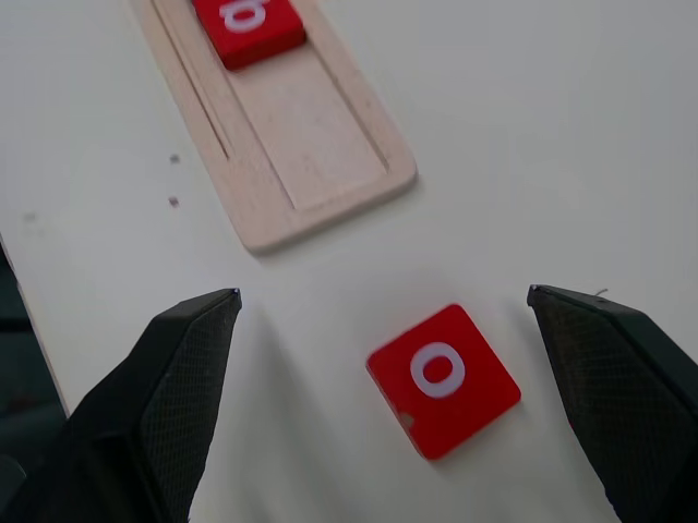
Depth estimate for the surface at (x=525, y=478), please. I need it in centimeters.
11.1cm
Measure the surface at (x=363, y=356) to the surface at (x=570, y=405), straight line. I need it in centimeters.
5.5cm
So how far away from us is the surface at (x=308, y=435) in this picture? I need it in centimeters.
11.7cm
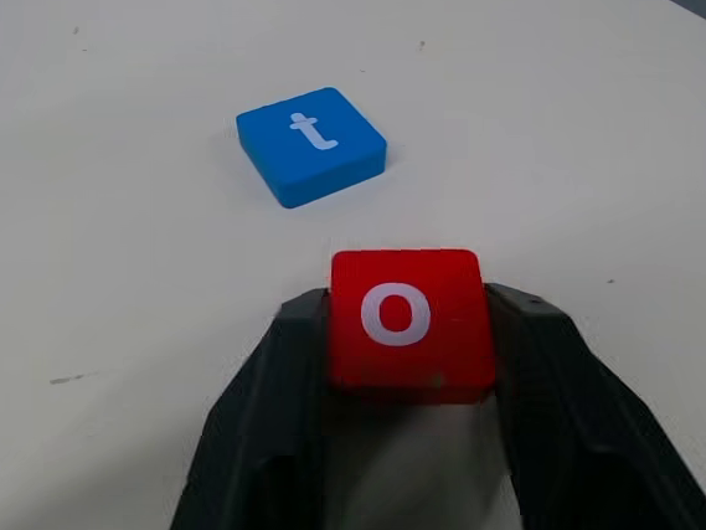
Depth estimate for the surface at (x=308, y=226), please. I need it in centimeters.
12.8cm
Measure the surface at (x=462, y=395) to the surface at (x=102, y=463), straight line. I need it in centimeters.
6.8cm
So how far away from us is the surface at (x=129, y=452) in this picture? I need it in centimeters.
9.3cm
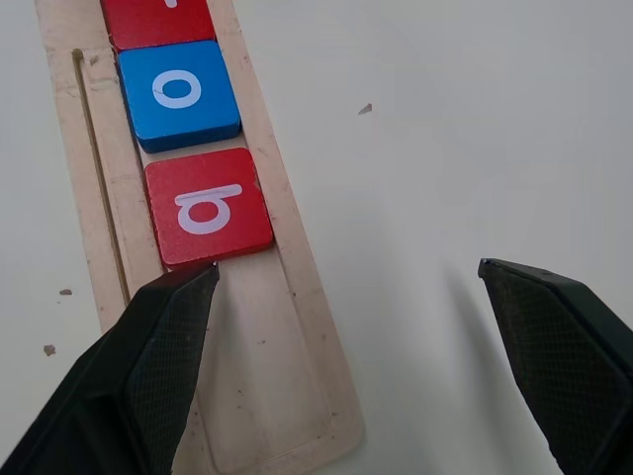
Depth estimate for the surface at (x=258, y=407), please. I need it in centimeters.
10.7cm
Measure the surface at (x=458, y=398) to the surface at (x=147, y=21), straight line. I need it in centimeters.
15.5cm
So how far away from us is the surface at (x=458, y=398) in this picture? I need it in centimeters.
12.3cm
